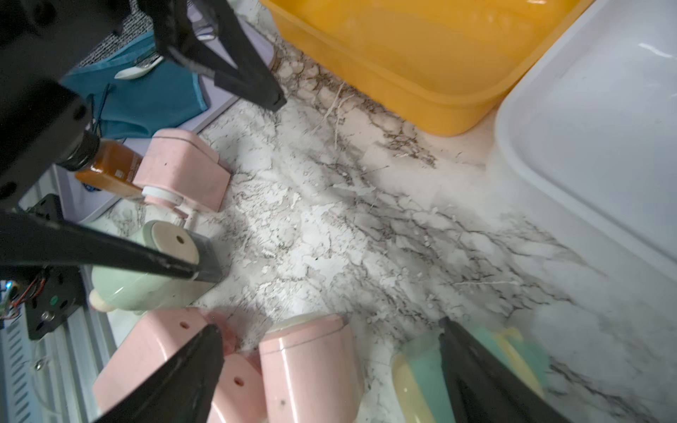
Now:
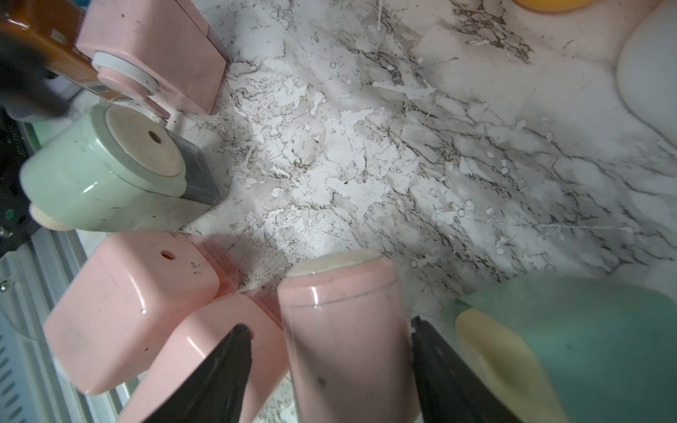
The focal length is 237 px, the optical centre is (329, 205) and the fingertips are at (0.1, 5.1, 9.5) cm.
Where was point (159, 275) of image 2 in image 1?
[178, 341]
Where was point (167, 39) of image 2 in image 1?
[192, 173]
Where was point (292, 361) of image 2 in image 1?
[266, 396]
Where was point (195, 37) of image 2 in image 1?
[209, 166]
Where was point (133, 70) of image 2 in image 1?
[168, 195]
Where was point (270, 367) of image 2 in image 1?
[255, 409]
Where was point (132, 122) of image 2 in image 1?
[167, 232]
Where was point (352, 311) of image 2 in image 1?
[301, 353]
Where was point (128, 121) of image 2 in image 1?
[165, 232]
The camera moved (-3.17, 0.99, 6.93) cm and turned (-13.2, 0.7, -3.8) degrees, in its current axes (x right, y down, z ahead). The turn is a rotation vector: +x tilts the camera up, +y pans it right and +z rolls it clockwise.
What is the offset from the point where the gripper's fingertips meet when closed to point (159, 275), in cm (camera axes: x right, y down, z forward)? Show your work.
Match in image 1: (178, 341)
Lens distortion: small
Without the rotation = (178, 341) rotated by (13.2, -0.7, 3.8) degrees = (182, 268)
Parallax in x = 182 − 159 = 23 px
Pixels from centre = 182 − 329 = -147 px
Depth = (focal length × move right − pixels from centre × move ahead) ÷ parallax = (237 × (-3.17) − (-147) × 6.93) ÷ 23 = (-751.29 − (-1018.71)) ÷ 23 = 267.42 ÷ 23 = 11.6 cm
Right of the camera ≈ -8.3 cm
Down from the camera ≈ 3.2 cm
Offset = (right, down, depth) − fingertips = (-8.3, 3.2, 11.6) − (0.1, 5.1, 9.5) = (-8.4, -1.9, 2.1) cm
Would the fingertips close on that exact spot? no
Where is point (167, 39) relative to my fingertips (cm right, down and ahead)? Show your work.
Match in image 1: (192, 173)
Lens distortion: small, but non-square pixels can throw off triangulation
Depth ≈ 15.9 cm
Right of the camera ≈ -10.9 cm
Down from the camera ≈ -10.4 cm
Offset = (right, down, depth) − fingertips = (-10.9, -10.4, 15.9) − (0.1, 5.1, 9.5) = (-11.0, -15.5, 6.4) cm
Would the fingertips close on that exact spot? no
